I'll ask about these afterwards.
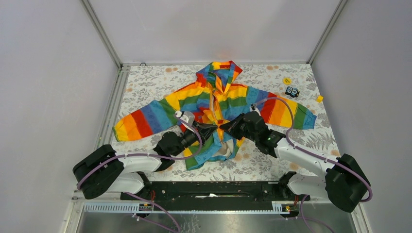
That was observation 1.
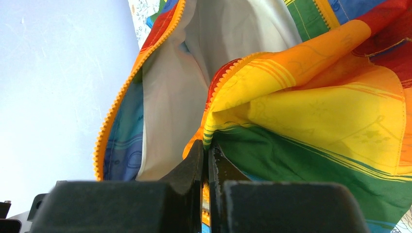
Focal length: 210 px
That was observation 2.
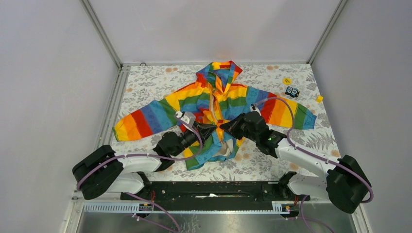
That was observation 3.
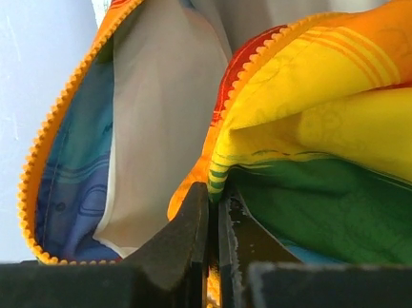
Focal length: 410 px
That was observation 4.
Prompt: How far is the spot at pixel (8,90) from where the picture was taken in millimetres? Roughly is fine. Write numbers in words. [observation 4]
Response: six hundred eighty-one millimetres

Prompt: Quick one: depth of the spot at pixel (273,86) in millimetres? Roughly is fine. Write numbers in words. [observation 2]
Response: one hundred twenty-nine millimetres

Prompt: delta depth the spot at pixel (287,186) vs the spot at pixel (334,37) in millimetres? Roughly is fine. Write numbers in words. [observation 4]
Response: twenty-nine millimetres

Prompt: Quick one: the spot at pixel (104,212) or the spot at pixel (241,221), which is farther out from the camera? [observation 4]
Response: the spot at pixel (104,212)

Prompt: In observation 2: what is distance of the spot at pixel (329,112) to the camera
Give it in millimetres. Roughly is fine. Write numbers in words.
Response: one hundred thirty-eight millimetres

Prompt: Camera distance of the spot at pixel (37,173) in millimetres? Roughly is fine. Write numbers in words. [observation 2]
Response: five hundred eighty-nine millimetres

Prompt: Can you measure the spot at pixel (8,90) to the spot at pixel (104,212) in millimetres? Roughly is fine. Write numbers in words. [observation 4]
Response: six hundred six millimetres

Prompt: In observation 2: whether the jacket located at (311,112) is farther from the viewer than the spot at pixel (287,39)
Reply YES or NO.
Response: NO

